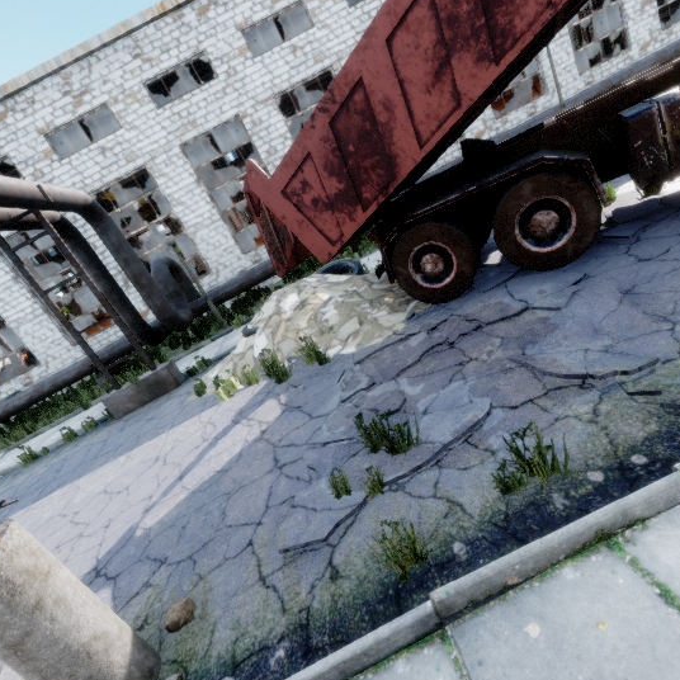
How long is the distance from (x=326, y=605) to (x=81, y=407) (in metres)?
13.6

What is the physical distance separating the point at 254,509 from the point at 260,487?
31 centimetres

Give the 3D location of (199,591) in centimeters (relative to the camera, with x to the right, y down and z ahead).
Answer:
(-113, 205, 327)

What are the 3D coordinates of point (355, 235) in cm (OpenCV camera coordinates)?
(29, -178, 700)

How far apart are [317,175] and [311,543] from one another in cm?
487

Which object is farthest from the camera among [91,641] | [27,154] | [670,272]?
[27,154]

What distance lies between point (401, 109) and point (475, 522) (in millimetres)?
4726

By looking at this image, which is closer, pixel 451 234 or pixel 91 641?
pixel 91 641

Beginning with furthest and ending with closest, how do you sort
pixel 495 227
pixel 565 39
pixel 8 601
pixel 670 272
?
1. pixel 565 39
2. pixel 495 227
3. pixel 670 272
4. pixel 8 601

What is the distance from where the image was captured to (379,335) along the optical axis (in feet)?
20.8

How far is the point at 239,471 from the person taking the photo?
188 inches

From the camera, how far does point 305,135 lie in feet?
18.7

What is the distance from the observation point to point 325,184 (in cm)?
593

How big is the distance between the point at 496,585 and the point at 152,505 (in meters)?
4.39

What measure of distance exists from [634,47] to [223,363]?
24.1 m

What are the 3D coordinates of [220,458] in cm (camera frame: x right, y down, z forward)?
(-156, 156, 532)

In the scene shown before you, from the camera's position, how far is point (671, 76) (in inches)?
179

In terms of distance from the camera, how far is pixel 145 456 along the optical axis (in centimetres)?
681

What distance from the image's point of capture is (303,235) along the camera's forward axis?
6470 mm

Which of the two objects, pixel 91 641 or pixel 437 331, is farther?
pixel 437 331

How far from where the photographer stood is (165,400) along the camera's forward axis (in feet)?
31.4

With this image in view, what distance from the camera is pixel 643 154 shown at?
169 inches

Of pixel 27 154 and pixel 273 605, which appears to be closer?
pixel 273 605
